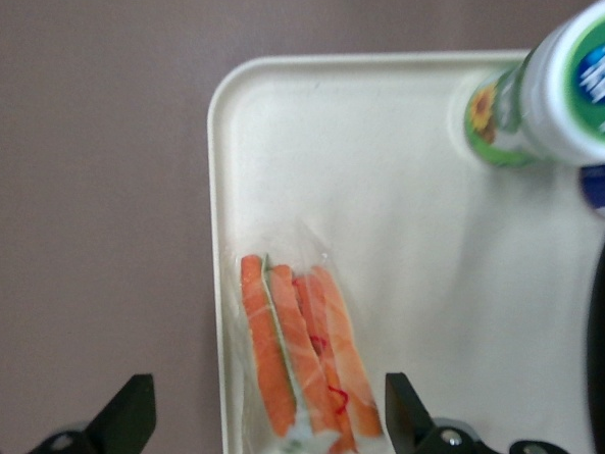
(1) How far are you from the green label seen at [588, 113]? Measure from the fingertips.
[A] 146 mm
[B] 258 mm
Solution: [A]
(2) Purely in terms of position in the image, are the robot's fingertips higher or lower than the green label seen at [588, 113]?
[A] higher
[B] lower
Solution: [B]
